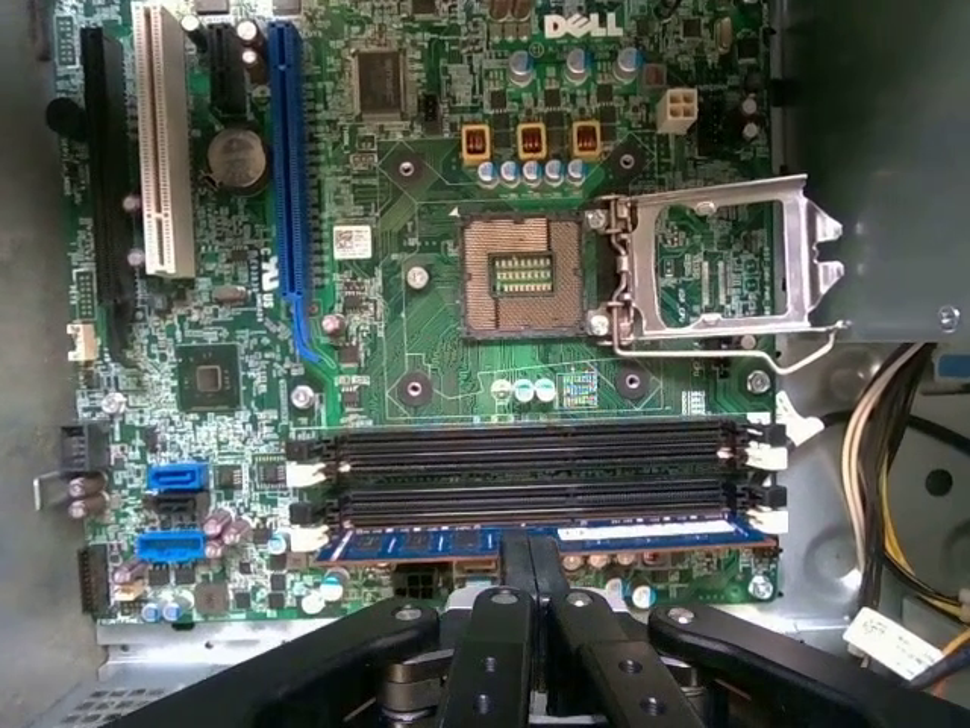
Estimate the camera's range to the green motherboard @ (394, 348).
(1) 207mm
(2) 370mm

(1) 207mm

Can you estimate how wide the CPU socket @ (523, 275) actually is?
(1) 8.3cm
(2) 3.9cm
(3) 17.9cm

(2) 3.9cm

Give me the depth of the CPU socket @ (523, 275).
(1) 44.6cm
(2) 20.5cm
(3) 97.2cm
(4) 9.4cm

(2) 20.5cm

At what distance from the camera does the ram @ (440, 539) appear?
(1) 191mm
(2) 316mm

(1) 191mm

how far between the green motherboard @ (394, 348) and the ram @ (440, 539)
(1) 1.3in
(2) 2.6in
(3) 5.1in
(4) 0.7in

(2) 2.6in

